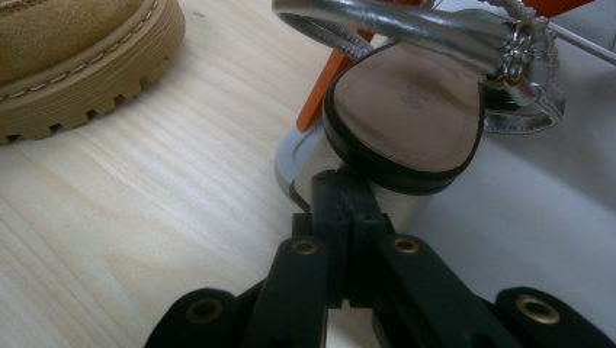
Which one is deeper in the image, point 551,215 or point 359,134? point 551,215
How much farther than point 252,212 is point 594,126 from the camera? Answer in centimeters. 4.6
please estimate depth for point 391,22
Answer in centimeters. 7.8
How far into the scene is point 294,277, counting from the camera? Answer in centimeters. 6.1
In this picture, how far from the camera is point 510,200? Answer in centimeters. 17.3
